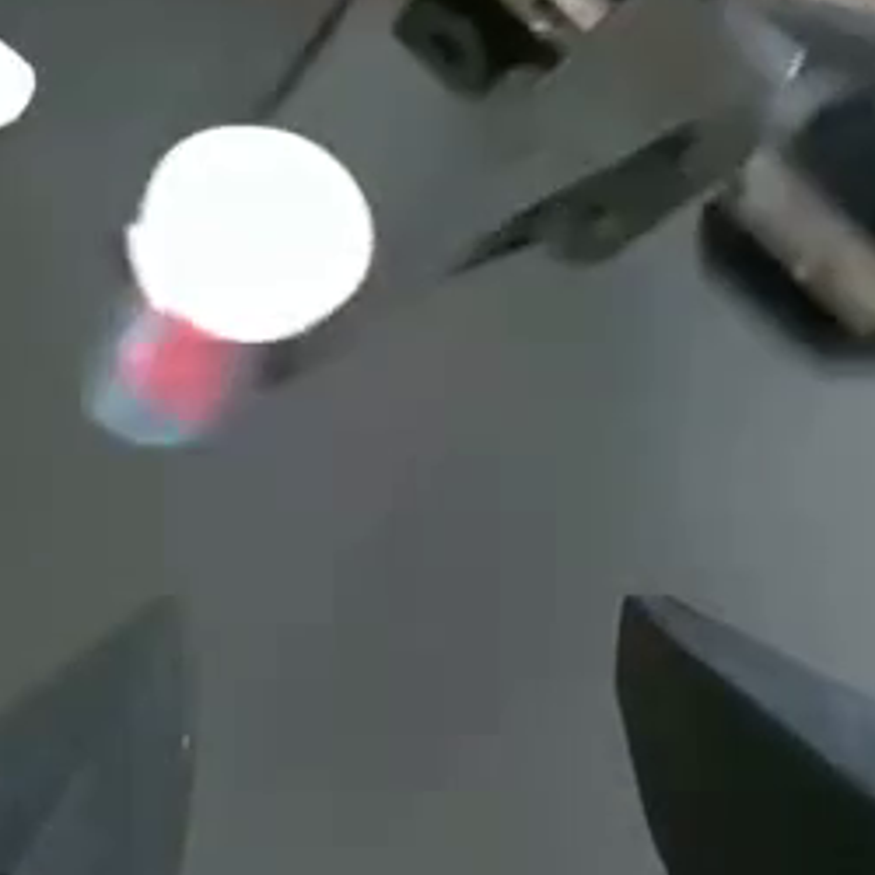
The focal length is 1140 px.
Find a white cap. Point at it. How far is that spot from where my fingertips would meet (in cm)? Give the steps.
Where the fingertips would meet: pixel (440, 662), depth ~ 10.9 cm
White cap: pixel (250, 236), depth ~ 13.9 cm
Ahead = object depth - fingertip depth = 13.9 - 10.9 = 3.0 cm
Right of the fingertips ~ -2.0 cm
Down from the fingertips ~ -4.7 cm
Total distance = sqrt(ahead**2 + right**2 + down**2) = sqrt(3.0**2 + (-2.0)**2 + (-4.7)**2) = 5.9 cm
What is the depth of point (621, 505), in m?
0.442
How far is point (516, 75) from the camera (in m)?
0.204
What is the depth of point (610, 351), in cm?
47.3
